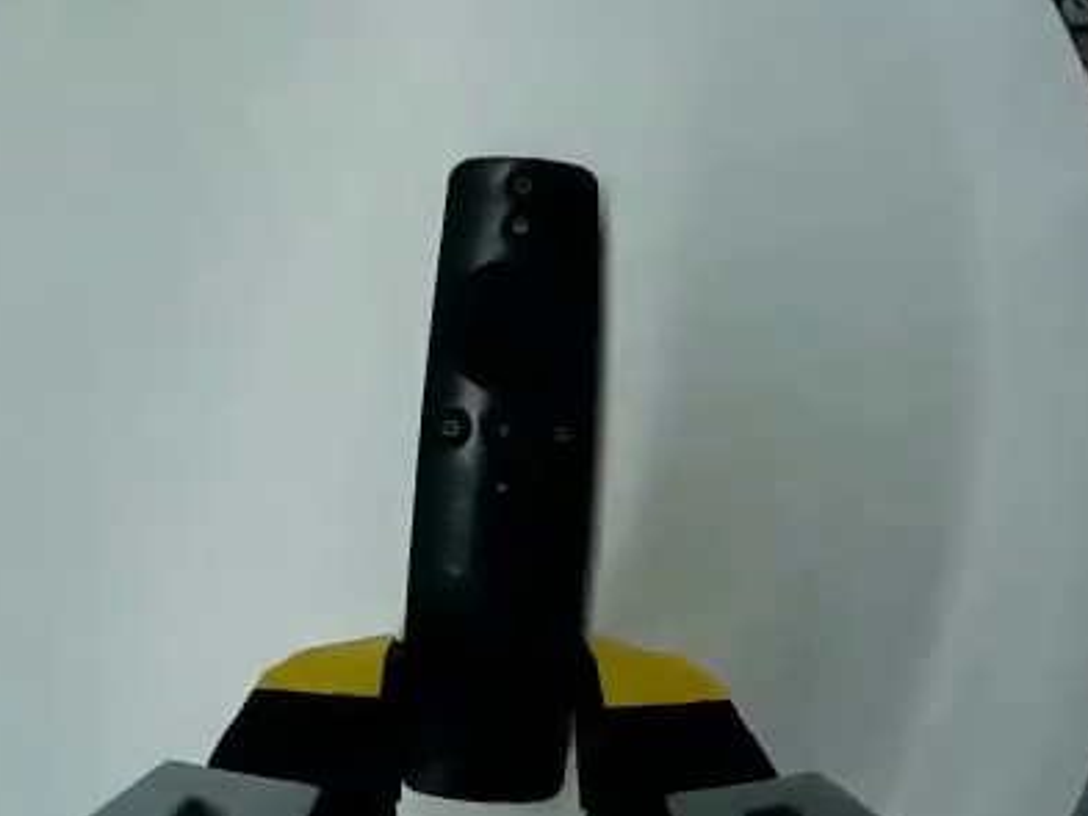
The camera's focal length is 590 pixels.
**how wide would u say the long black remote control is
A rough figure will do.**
The long black remote control is approximately 0.04 m in width.

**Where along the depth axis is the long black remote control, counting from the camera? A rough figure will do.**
The distance from the camera to the long black remote control comes out to 0.10 m.

